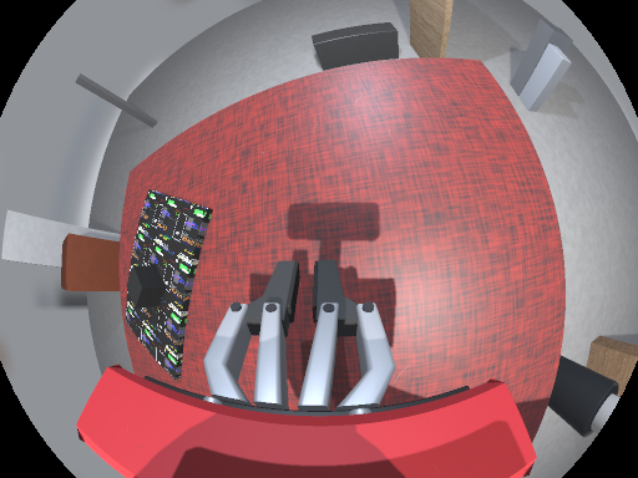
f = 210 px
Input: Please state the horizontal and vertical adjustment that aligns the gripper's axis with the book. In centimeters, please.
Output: 15.2 centimetres to the left, 4.5 centimetres down
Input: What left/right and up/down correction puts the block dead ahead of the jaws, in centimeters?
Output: 18.0 centimetres to the left, 5.5 centimetres down
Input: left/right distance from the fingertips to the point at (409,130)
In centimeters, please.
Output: 8.5 centimetres to the right
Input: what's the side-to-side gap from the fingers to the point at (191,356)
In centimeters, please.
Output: 14.3 centimetres to the left
